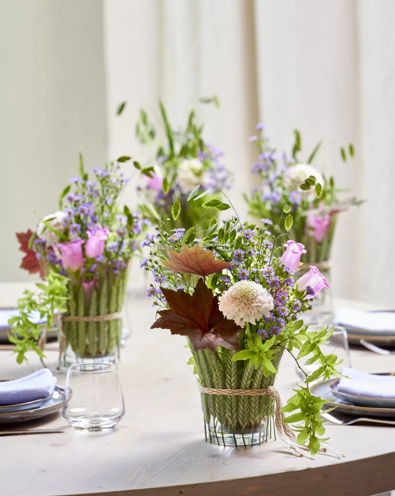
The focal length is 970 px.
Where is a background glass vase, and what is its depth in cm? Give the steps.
Location: (93, 331)
Endpoints: (82, 362), (109, 270)
Apparent span = √((109 − 82)² + (362 − 270)²) = 96 px
True span ≈ 16.2 cm
Depth = focal length × true span / apparent span = 970 × 16.2 / 96 = 163.7 cm
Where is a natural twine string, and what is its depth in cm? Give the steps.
Location: (278, 417)
Endpoints: (199, 385), (340, 458)
Apparent span = √((340 − 199)² + (458 − 385)²) = 159 px
True span ≈ 20.1 cm
Depth = focal length × true span / apparent span = 970 × 20.1 / 159 = 122.6 cm
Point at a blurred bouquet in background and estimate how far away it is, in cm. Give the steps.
Location: (81, 267)
Endpoints: (63, 364), (106, 165)
Apparent span = √((106 − 63)² + (364 − 165)²) = 204 px
True span ≈ 34.3 cm
Depth = focal length × true span / apparent span = 970 × 34.3 / 204 = 163.1 cm
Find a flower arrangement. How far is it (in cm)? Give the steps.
Location: (240, 324)
Endpoints: (174, 207), (313, 453)
Apparent span = √((313 − 174)² + (453 − 207)²) = 283 px
True span ≈ 35.4 cm
Depth = focal length × true span / apparent span = 970 × 35.4 / 283 = 121.3 cm
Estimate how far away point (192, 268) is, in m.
1.197
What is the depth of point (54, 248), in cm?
161.9
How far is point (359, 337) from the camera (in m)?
1.800
